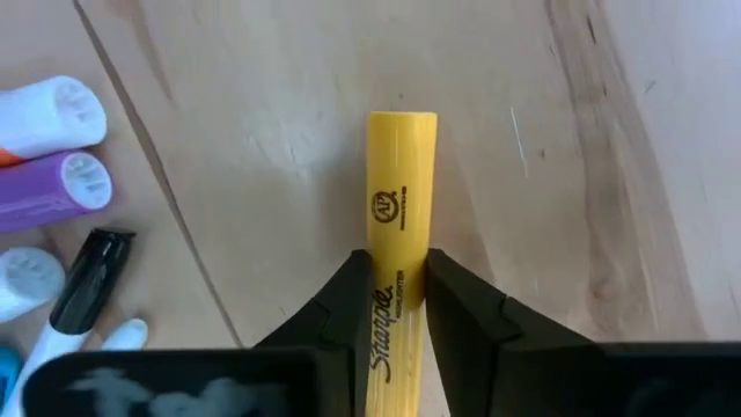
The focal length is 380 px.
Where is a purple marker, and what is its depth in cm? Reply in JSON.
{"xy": [58, 187], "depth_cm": 9.9}
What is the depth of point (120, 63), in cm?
10.6
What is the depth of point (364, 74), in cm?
10.5
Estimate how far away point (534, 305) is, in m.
0.12
